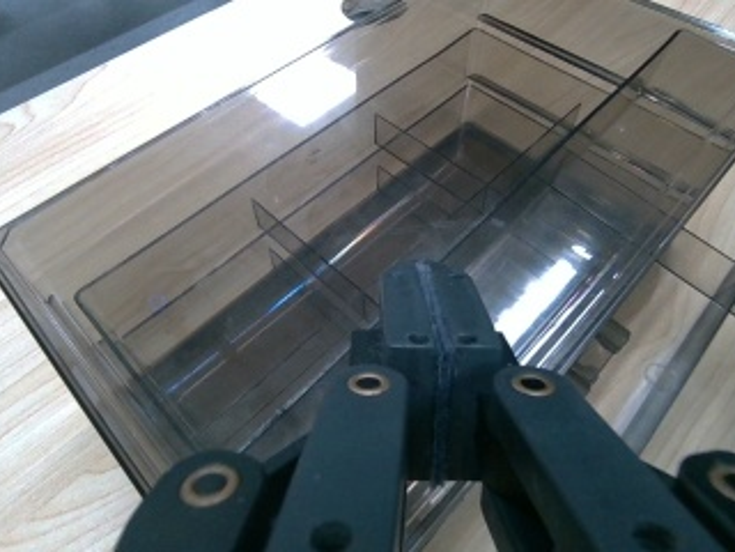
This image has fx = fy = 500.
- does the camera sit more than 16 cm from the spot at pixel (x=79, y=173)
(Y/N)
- Y.
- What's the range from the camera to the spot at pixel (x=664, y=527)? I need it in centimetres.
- The depth is 4.7 cm.
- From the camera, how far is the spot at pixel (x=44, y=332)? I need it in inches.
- Its depth is about 4.6 in.
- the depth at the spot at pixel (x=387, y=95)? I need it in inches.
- Somewhere near 9.0 in.
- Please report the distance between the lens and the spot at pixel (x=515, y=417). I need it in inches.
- It's roughly 2.5 in from the lens.
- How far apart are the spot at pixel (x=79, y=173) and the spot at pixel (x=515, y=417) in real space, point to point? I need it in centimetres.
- About 29.9 cm apart.
